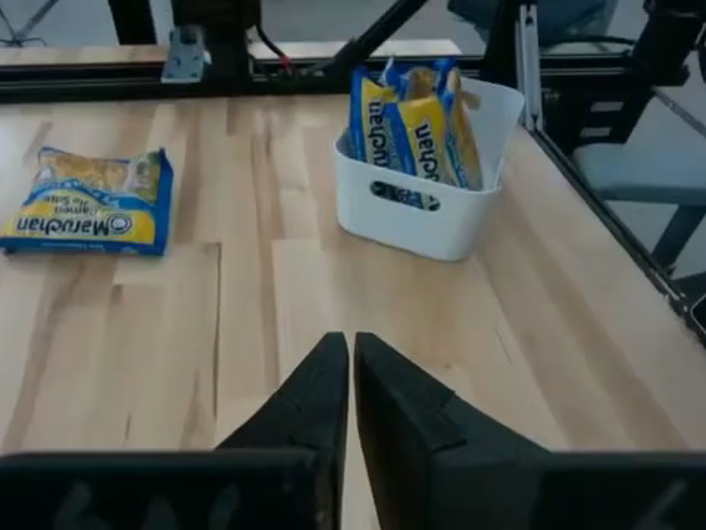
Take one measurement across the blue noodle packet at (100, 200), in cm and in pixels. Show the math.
Real size ≈ 12.1 cm
Edge pixels: (25, 199), (170, 202)
Size in the image = √((170 - 25)² + (202 - 199)²) = 145 px
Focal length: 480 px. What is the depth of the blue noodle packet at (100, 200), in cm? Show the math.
Distance from the camera = focal length × real size / size in the image = 480 × 12.1 / 145 = 40.1 cm
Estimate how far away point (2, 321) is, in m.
0.356
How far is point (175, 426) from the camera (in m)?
0.302
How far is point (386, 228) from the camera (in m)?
0.408
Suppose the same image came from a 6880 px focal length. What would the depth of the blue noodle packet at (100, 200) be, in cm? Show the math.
Distance from the camera = focal length × real size / size in the image = 6880 × 12.1 / 145 = 574.1 cm
